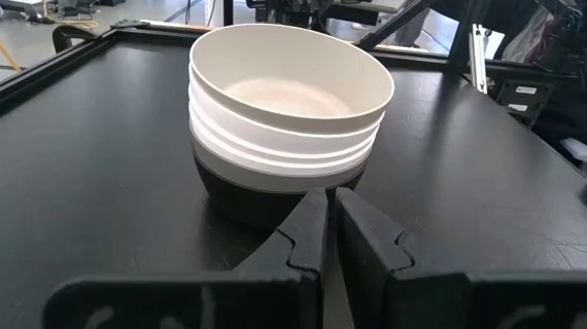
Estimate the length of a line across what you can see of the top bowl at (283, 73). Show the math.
Real size: about 15.5 cm
Edge pixels: (191, 53), (387, 102)
Apparent size = sqrt((387 - 191)^2 + (102 - 53)^2) = 202 px
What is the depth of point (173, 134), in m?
0.399
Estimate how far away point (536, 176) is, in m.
0.402
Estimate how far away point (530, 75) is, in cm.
73.4
